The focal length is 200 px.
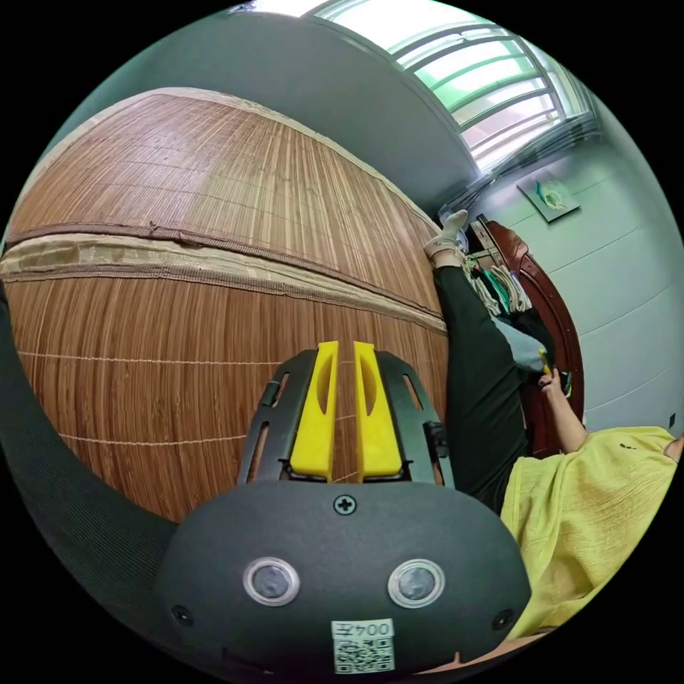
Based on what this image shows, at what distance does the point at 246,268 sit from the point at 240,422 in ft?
0.51

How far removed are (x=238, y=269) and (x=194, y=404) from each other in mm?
138

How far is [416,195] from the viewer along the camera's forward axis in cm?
156.0

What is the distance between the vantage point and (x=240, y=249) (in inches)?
7.55

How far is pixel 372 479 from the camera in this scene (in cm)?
6.1

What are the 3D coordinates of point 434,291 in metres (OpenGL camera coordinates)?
(0.274, 0.169, -0.556)

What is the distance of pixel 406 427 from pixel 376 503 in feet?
0.11

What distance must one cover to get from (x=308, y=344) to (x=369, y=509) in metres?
0.19

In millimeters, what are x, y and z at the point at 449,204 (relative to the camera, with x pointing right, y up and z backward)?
(1090, 1478, -1596)

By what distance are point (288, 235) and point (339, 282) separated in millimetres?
99

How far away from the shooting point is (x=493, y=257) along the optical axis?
1399 mm

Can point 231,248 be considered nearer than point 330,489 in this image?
No

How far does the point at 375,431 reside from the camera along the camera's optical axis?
0.07 m

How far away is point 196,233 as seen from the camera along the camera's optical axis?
0.16 metres

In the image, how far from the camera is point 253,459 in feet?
0.20

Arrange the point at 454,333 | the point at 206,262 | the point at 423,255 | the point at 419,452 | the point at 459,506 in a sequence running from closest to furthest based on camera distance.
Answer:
the point at 459,506
the point at 419,452
the point at 206,262
the point at 454,333
the point at 423,255

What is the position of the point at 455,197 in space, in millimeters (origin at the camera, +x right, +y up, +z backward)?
(1173, 1580, -1556)

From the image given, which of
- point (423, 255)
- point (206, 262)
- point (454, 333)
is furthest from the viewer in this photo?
point (423, 255)

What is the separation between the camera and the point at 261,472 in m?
0.06

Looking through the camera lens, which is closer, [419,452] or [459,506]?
[459,506]

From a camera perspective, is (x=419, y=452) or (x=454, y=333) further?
(x=454, y=333)

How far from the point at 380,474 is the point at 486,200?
8.934 feet

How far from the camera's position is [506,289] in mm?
1005
